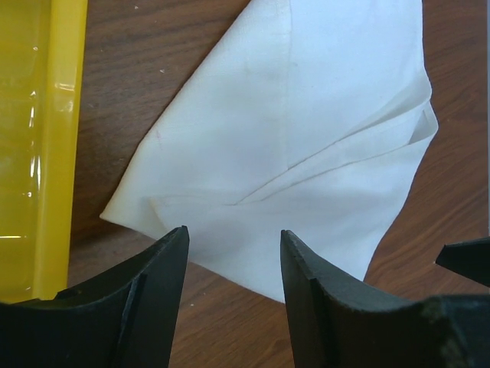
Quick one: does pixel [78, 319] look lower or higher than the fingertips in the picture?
lower
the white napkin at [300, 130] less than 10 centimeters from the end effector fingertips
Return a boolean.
false
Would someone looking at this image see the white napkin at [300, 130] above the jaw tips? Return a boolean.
true
